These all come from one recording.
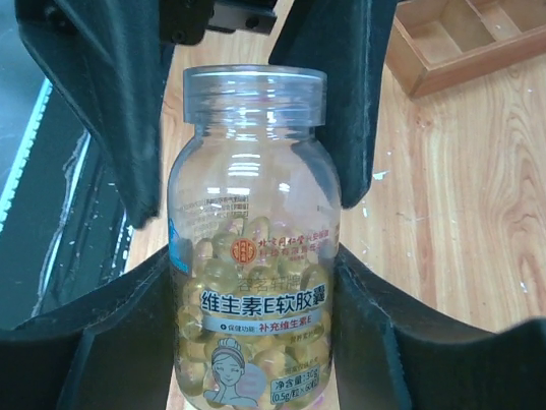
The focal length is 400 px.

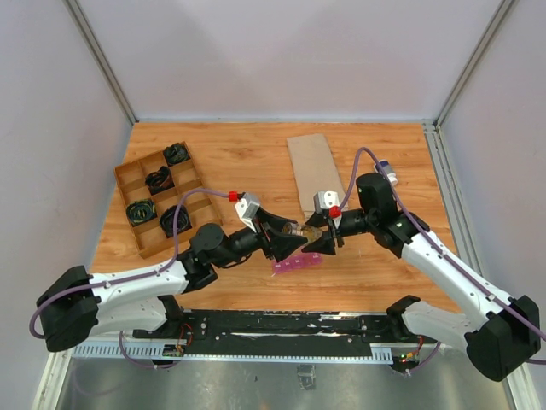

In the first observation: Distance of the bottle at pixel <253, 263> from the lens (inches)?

4.1 inches

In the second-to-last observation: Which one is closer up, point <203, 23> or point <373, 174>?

point <203, 23>

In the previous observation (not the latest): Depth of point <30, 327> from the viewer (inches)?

2.8 inches

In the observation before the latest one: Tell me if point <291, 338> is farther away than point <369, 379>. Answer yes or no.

yes

